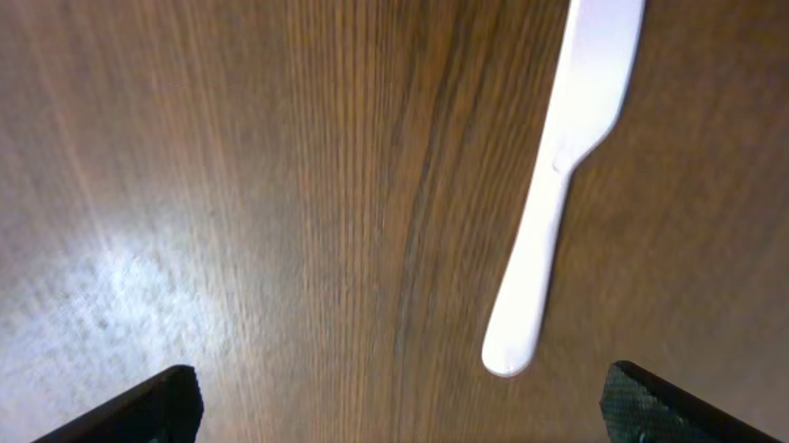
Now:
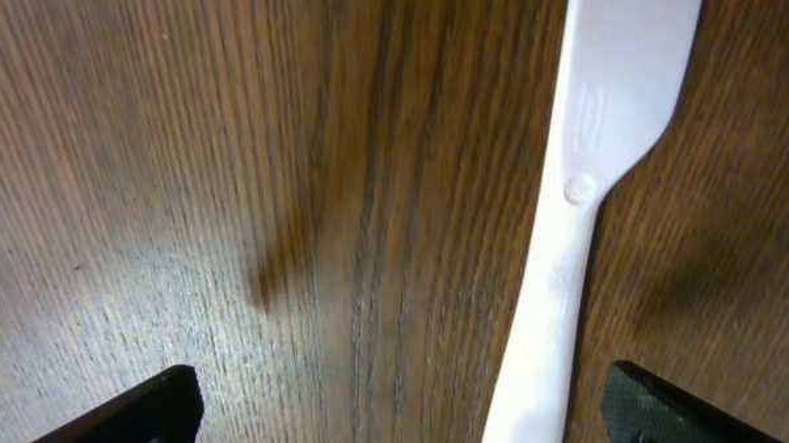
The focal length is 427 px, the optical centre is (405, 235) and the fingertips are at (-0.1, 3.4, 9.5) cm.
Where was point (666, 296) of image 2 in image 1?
[608, 230]
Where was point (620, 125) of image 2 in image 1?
[584, 125]
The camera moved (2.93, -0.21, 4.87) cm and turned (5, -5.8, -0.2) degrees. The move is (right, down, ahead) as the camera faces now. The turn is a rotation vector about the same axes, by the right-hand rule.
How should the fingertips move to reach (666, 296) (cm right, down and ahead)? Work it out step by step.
Same point in image 1: (608, 230)
Lens distortion: small
Without the rotation = (608, 230) rotated by (-5, 5.8, 0.2) degrees = (665, 269)
Shift in y = 269 − 296 = -27 px
Pixels from centre = 269 − 235 = 34 px
Depth = (focal length × move down − pixels from centre × move ahead) / shift = (427 × (-0.21) − 34 × 4.87) / (-27) = (-89.67 − 165.58) / (-27) = -255.25 / (-27) = 9.5 cm
Right of the camera = (x − centre x) × depth / focal length = (666 − 405) × 9.5 / 427 = 5.8 cm
Down from the camera = (y − centre y) × depth / focal length = (296 − 235) × 9.5 / 427 = 1.4 cm
From the fingertips = (right, down, depth) − fingertips = (5.8, 1.4, 9.5) − (-0.1, 3.4, 9.5) = (5.9, -2.0, 0.0) cm
Would the fingertips close on that exact spot? no
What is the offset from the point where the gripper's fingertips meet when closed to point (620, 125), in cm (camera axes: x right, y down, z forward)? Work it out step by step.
Same point in image 1: (584, 125)
Lens distortion: small
Without the rotation = (584, 125) rotated by (-5, 5.8, 0.2) degrees = (634, 160)
Shift in y = 160 − 125 = 35 px
Pixels from centre = 160 − 235 = -75 px
Depth = (focal length × move down − pixels from centre × move ahead) / shift = (427 × (-0.21) − (-75) × 4.87) / 35 = (-89.67 − (-365.25)) / 35 = 275.58 / 35 = 7.9 cm
Right of the camera = (x − centre x) × depth / focal length = (620 − 405) × 7.9 / 427 = 4.0 cm
Down from the camera = (y − centre y) × depth / focal length = (125 − 235) × 7.9 / 427 = -2.0 cm
From the fingertips = (right, down, depth) − fingertips = (4.0, -2.0, 7.9) − (-0.1, 3.4, 9.5) = (4.1, -5.4, -1.6) cm
Would the fingertips close on that exact spot? no
